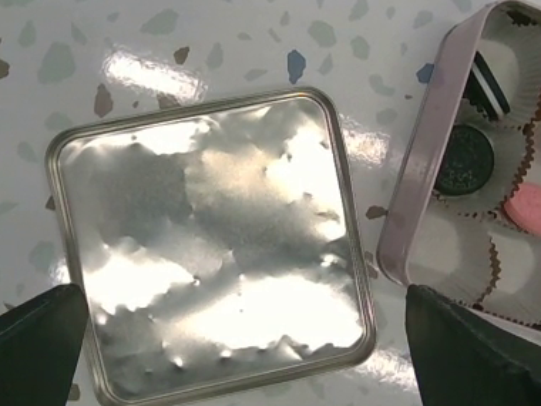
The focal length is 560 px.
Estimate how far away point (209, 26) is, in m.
0.355
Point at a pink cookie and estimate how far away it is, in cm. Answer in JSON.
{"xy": [538, 212], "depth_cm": 34.5}
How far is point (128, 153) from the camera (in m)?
0.353
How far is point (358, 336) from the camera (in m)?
0.372
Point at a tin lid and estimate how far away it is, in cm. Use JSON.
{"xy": [209, 217], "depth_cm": 35.9}
